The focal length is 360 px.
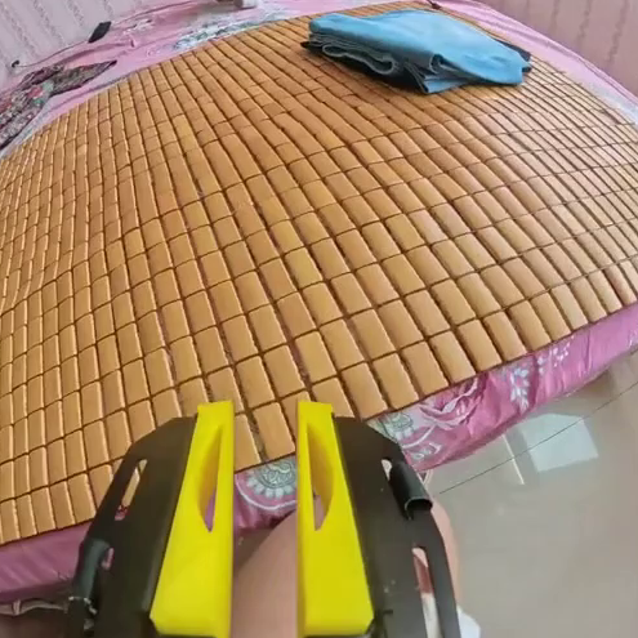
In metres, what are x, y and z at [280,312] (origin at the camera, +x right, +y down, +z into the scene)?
(-0.030, -0.005, 0.288)

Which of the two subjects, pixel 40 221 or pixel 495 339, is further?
pixel 40 221

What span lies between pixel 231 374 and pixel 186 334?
58 millimetres

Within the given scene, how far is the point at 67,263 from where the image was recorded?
357mm

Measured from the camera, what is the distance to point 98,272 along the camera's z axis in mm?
340

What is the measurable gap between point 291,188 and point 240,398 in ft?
0.709

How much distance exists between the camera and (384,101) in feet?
1.409

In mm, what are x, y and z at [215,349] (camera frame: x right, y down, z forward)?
(-81, 23, 278)

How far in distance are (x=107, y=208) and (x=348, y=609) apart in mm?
471

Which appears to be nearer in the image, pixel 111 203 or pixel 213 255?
pixel 213 255

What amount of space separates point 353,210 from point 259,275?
0.105m

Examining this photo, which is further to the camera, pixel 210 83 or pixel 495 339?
pixel 210 83

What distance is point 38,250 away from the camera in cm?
38.7

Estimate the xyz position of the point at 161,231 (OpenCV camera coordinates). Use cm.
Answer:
(-15.8, -9.6, 35.3)

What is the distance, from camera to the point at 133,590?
0.154ft

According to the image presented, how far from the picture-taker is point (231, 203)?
0.359 meters

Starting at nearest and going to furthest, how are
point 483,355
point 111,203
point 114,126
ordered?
point 483,355 → point 111,203 → point 114,126

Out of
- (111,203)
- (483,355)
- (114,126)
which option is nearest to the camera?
(483,355)

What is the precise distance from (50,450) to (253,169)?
0.345 m

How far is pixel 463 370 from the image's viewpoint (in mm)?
249

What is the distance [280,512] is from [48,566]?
23.2 centimetres

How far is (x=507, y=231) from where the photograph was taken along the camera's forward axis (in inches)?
12.14

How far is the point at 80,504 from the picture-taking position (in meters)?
0.219
